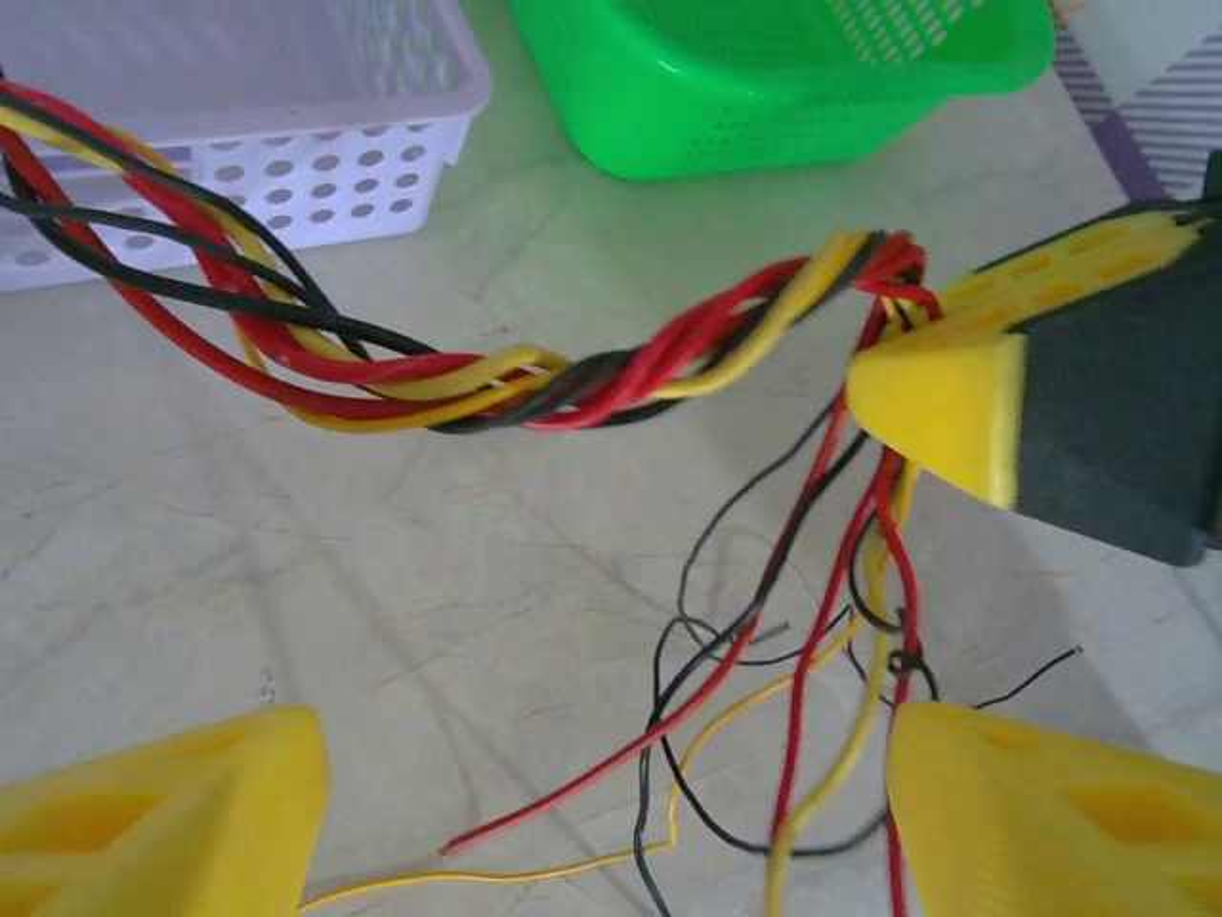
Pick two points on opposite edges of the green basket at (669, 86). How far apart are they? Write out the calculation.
Real size ≈ 21.0 cm
Edge pixels: (548, 89), (1014, 89)
Size in pixels = 1014 − 548 = 466 px
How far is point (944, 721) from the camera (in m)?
0.083
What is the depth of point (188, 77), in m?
0.293
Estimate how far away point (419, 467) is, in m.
0.274
